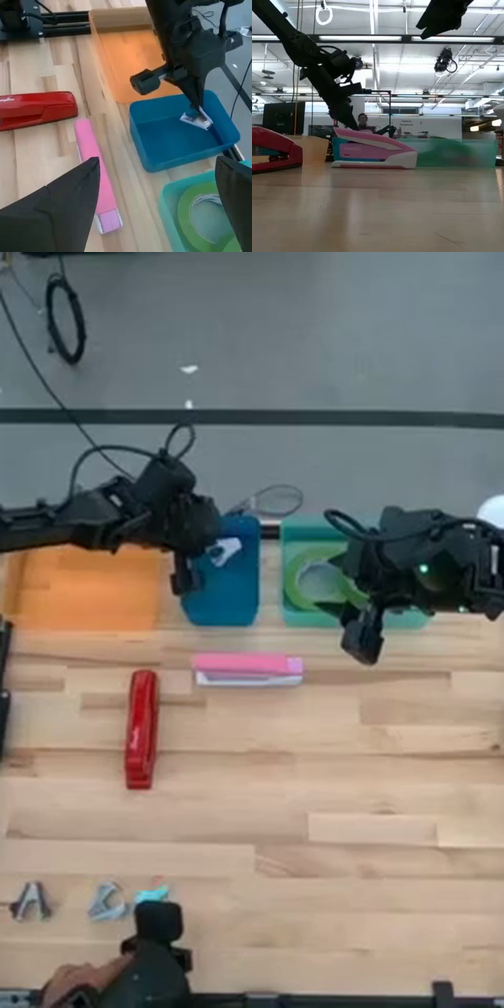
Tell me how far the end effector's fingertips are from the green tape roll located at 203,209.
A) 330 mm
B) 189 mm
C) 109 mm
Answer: A
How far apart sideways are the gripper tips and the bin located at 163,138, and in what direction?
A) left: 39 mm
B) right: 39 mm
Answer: B
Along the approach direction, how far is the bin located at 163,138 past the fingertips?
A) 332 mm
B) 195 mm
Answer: A
